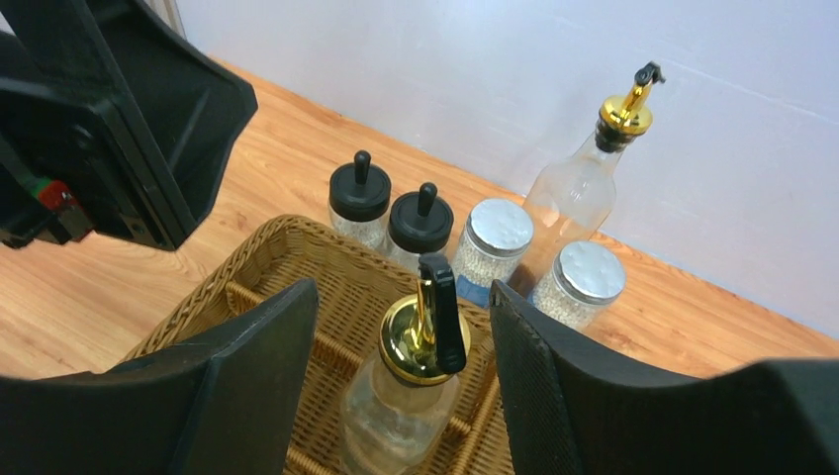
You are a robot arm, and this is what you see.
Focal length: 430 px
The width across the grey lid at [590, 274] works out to 0.056 m.
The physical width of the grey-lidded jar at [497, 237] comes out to 0.053 m.
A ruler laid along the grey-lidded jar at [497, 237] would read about 0.103 m.
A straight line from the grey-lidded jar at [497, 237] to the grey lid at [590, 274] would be 0.080 m long.
